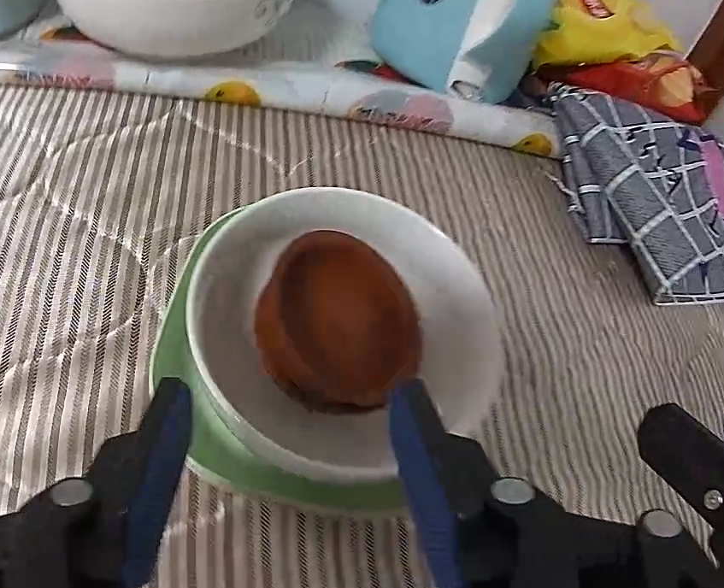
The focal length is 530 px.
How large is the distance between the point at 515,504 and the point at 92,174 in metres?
0.29

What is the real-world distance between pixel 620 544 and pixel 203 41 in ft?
1.12

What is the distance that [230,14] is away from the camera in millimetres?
289

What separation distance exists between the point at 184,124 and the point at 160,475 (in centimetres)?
28.2

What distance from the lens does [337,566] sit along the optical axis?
209mm

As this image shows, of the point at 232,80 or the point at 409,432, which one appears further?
the point at 232,80

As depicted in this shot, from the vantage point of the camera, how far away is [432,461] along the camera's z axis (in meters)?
0.09

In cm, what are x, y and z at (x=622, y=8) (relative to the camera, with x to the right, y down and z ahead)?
(28.1, -28.3, 43.8)

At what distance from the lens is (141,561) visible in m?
0.07

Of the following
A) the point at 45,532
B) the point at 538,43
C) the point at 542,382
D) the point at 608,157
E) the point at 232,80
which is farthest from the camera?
the point at 538,43

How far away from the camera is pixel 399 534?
0.740 feet

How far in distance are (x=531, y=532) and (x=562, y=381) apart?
251mm

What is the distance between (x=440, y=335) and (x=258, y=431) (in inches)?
3.65

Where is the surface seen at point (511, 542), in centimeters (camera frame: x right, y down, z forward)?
(2.5, 4.0, 7.5)

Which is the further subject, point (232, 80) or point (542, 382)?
point (232, 80)

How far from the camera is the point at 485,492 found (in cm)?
8.4

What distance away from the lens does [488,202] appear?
14.64 inches

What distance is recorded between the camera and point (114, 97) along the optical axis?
31.1 centimetres

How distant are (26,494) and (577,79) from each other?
555mm

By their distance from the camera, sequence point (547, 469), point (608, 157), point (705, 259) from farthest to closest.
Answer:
point (705, 259), point (608, 157), point (547, 469)

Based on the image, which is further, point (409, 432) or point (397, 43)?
point (397, 43)

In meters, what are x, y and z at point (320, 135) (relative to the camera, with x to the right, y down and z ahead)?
(-0.028, -0.109, 0.350)

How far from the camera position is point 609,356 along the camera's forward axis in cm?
32.9
